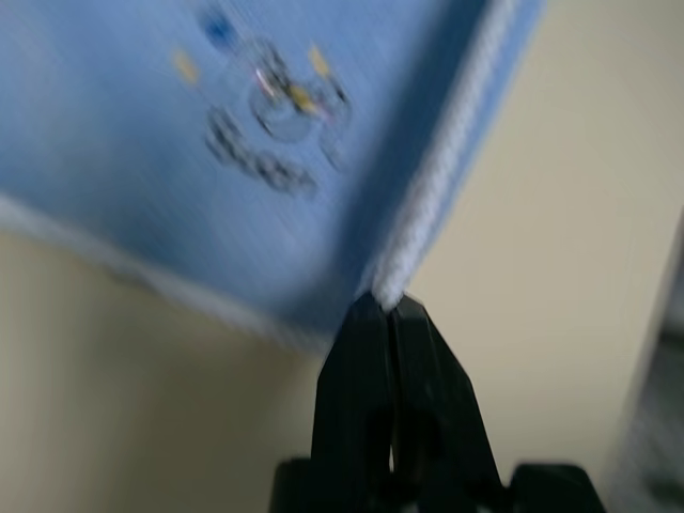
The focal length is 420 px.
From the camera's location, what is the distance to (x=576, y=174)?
0.179 meters

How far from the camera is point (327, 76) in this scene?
0.472ft

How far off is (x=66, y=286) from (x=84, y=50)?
0.073 metres

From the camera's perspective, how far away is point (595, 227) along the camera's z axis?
182 millimetres

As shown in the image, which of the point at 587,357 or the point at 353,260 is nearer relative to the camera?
the point at 353,260

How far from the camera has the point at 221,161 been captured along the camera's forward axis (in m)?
0.137

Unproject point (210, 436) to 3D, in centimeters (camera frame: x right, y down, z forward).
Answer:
(-4.5, 6.0, 14.1)

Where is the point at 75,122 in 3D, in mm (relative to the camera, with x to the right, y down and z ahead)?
(-81, -41, 127)

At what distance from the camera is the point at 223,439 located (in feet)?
0.466

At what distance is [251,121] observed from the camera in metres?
0.138

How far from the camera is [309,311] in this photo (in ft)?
0.434

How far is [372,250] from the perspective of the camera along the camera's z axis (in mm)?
130

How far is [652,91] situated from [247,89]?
179mm

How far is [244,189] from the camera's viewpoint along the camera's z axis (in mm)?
137

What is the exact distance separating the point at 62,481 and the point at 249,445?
0.057 m

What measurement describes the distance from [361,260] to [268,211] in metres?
0.035

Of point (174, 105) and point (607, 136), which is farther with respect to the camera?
point (607, 136)

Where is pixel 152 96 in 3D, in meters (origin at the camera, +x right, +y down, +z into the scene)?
(-0.060, -0.051, 0.132)

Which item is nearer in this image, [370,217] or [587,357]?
[370,217]

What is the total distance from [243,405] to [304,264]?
5.5cm

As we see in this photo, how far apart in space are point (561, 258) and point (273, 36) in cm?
14.3
